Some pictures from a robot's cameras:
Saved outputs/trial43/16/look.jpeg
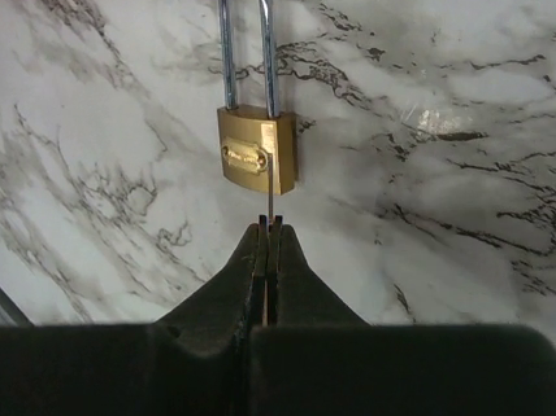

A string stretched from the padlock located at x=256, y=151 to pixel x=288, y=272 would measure 7 cm.
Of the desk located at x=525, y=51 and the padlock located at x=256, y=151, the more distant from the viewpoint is the padlock.
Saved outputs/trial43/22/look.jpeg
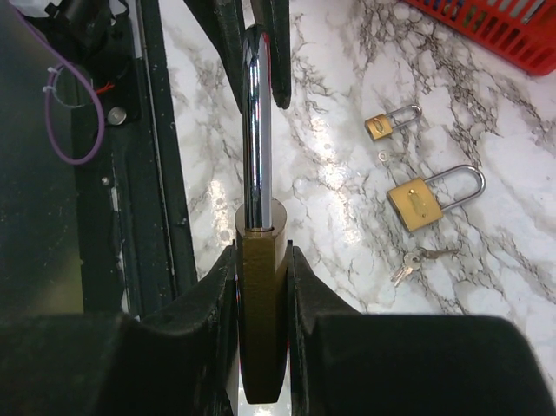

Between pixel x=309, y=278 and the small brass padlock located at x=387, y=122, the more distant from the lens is the small brass padlock located at x=387, y=122.
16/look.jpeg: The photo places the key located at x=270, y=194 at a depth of 17 cm.
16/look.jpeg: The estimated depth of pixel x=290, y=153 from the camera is 17 cm.
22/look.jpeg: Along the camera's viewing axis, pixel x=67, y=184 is 50 cm out.
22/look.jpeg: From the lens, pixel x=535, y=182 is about 41 cm away.
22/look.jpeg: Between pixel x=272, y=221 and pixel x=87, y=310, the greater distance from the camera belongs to pixel x=87, y=310.
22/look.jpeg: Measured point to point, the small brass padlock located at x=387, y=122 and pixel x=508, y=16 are 17 cm apart.
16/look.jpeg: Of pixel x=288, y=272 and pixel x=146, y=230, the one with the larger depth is pixel x=146, y=230.
